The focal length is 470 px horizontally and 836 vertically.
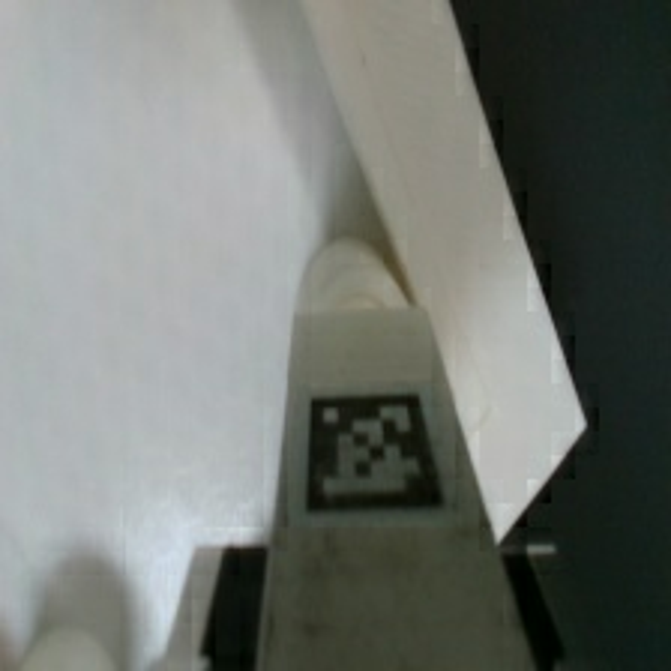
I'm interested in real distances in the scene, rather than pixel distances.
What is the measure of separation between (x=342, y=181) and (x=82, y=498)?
9.7cm

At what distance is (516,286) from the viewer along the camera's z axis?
0.403 feet

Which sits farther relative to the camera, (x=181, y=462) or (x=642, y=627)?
(x=642, y=627)

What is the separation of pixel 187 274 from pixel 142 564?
0.181 ft

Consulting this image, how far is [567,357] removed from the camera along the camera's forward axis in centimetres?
15.6

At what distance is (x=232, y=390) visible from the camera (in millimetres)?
145

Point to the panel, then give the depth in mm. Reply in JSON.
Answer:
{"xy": [450, 211], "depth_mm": 119}

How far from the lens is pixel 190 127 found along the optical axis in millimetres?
133

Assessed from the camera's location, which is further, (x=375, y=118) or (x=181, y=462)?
(x=181, y=462)

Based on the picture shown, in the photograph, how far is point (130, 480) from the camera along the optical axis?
147 mm

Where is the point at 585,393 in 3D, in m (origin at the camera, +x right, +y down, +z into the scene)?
(0.082, 0.012, 0.159)

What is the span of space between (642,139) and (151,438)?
0.530 ft

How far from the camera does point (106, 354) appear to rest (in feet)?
0.461

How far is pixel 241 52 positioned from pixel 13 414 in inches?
3.57

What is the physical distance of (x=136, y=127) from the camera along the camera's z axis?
0.132 meters

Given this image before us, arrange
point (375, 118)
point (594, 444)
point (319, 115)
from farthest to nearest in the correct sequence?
1. point (594, 444)
2. point (319, 115)
3. point (375, 118)

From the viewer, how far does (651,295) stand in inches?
6.16

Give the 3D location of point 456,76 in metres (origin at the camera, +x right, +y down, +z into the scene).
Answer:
(0.028, -0.034, 0.114)
